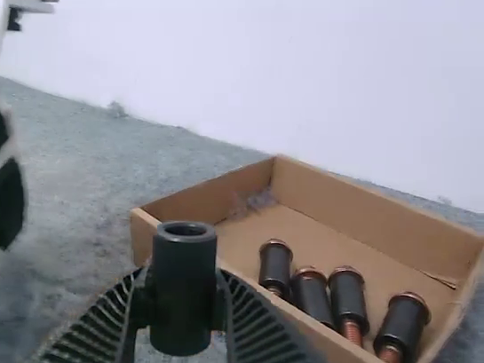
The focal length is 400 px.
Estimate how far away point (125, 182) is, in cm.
38.8
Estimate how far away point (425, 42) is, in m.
0.371
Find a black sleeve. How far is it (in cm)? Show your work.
Position in the image: (183, 273)
Edge pixels: (178, 355), (181, 221)
Size in pixels = sqrt((181 - 178)**2 + (355 - 221)**2) = 134 px
True size ~ 4.0 cm
Distance from the camera = focal length * true size / size in pixels = 400 * 4.0 / 134 = 11.9 cm
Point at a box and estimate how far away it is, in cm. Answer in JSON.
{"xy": [200, 202], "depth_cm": 31.1}
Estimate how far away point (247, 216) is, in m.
0.346
